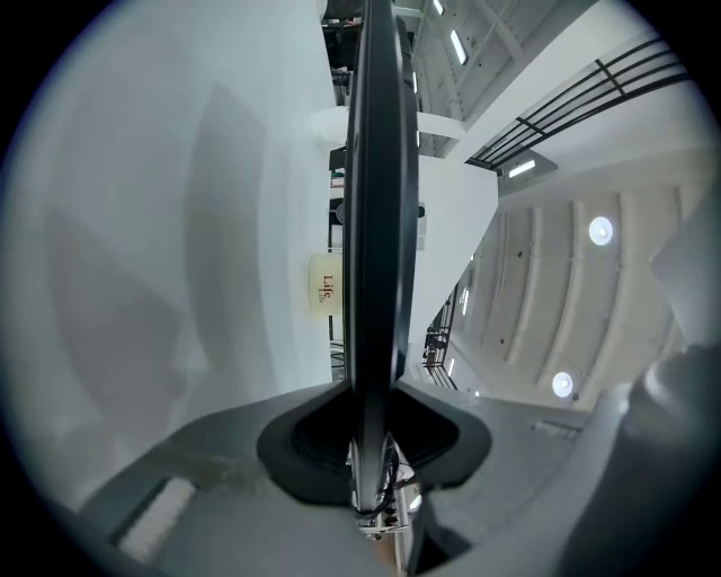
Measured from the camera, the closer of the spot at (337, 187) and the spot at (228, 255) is the spot at (228, 255).
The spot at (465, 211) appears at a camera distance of 2.80m.
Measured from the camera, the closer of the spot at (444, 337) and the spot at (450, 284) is the spot at (450, 284).
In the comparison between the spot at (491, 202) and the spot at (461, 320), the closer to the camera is the spot at (491, 202).
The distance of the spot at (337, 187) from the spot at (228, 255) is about 2.77m.
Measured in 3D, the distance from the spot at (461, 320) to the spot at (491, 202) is 5.37m.
